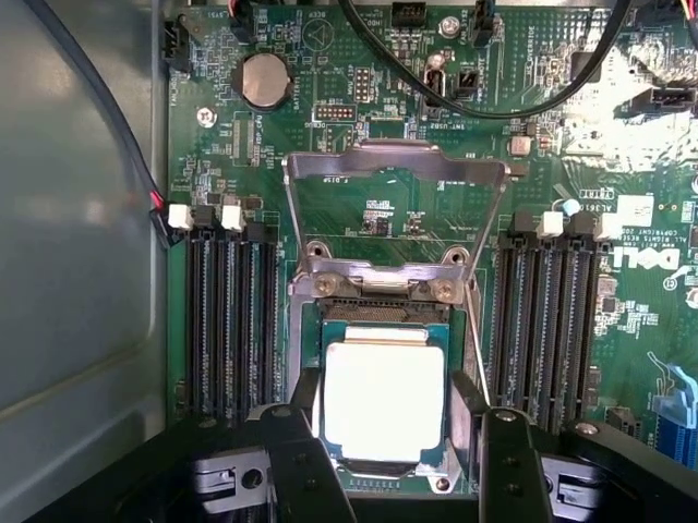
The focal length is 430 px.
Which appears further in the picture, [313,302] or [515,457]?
[313,302]

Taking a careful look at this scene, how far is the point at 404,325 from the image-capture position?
15.4cm

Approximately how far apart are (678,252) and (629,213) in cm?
2.4

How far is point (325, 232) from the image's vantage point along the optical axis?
0.174 m

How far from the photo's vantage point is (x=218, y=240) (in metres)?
0.169

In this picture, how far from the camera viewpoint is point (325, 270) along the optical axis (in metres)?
0.168

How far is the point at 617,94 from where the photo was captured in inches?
6.34

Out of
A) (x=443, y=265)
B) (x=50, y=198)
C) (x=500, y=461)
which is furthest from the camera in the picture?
(x=443, y=265)

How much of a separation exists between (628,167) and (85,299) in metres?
0.199

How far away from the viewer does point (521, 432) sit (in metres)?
0.097

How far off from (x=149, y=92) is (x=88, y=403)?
116mm

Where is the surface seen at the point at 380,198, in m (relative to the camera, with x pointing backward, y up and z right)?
(-0.171, 0.027, 0.013)

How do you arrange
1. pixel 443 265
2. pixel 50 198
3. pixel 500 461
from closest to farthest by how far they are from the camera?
pixel 500 461 → pixel 50 198 → pixel 443 265

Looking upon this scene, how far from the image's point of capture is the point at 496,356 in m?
0.170

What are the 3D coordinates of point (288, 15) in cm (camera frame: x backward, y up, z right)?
(-16.8, 9.9, -2.4)

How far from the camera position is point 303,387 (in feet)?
0.447

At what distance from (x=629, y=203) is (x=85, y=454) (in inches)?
8.45

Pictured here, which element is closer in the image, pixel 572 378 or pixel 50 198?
pixel 50 198

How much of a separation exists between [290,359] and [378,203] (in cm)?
7.3

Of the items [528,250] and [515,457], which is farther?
[528,250]

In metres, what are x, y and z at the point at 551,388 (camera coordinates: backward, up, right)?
(-0.169, -0.049, 0.081)

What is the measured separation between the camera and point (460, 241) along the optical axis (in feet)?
0.558

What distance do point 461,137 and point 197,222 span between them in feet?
0.347
